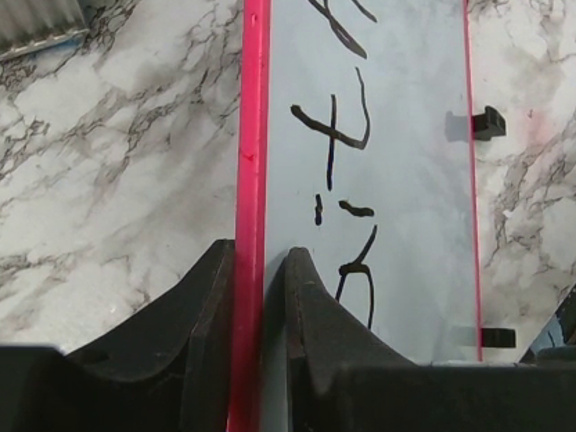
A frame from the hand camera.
What's the distance to pixel column 398, row 255 from the camera position? Round it.
Answer: 23 cm
What distance separates pixel column 470, row 190 from the camera? Round it.
Answer: 37 cm
depth check: pixel column 411, row 316 vs pixel column 143, row 291, which is farther
Answer: pixel column 143, row 291
Camera-to-pixel column 323, row 215 range? Round it.
Answer: 17 cm
What depth does the camera see pixel column 547, row 284 at? Round it.
Answer: 40 cm
how far apart pixel column 470, row 190 and pixel column 547, row 284
Round it.
Answer: 10 cm
Estimate how far pixel column 143, row 291 lies from pixel column 323, row 215 in the physical scene. Round it.
Answer: 21 cm
